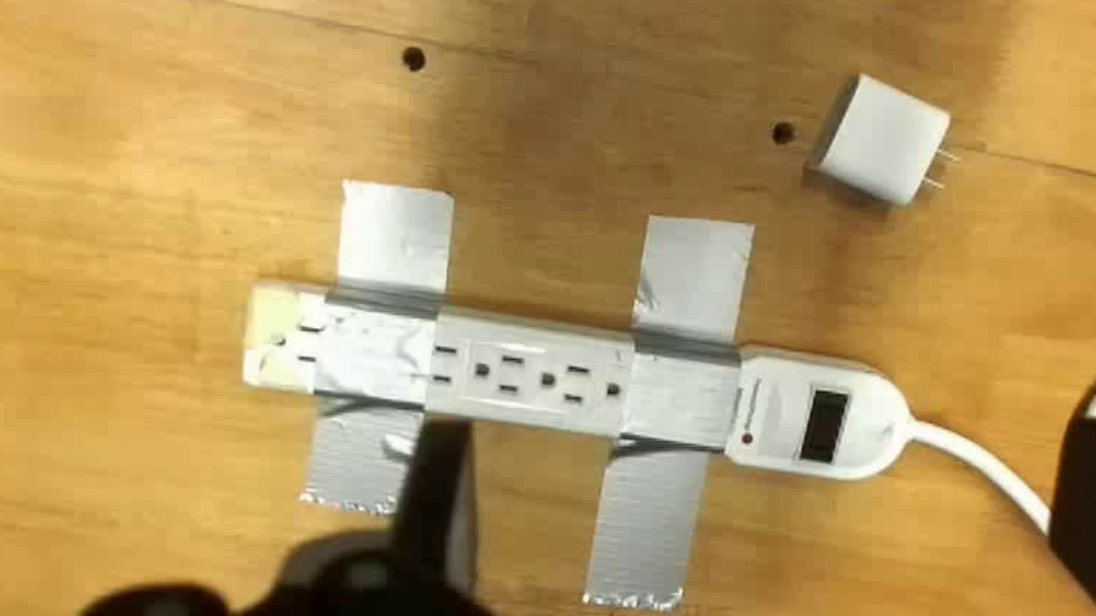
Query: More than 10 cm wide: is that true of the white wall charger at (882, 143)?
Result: Nope
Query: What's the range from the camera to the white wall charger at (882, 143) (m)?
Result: 0.436 m
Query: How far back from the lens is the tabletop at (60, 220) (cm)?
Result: 45.7 cm
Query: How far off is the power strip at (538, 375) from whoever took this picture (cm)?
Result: 45.3 cm
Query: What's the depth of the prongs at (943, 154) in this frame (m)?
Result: 0.458 m
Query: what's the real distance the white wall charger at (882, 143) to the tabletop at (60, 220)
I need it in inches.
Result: 13.8 in
